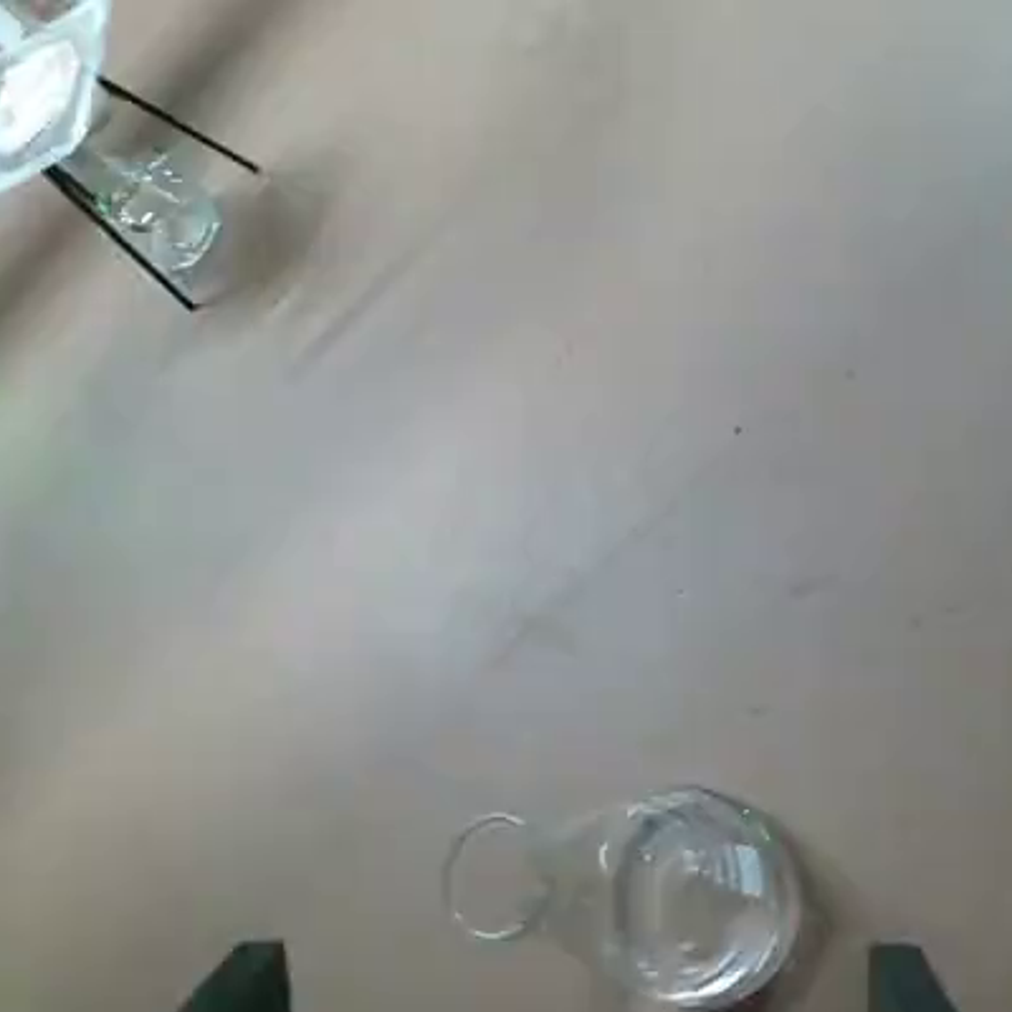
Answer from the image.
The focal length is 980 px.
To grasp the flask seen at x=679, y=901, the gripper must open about 8 cm.
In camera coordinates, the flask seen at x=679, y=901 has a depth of 40 cm.
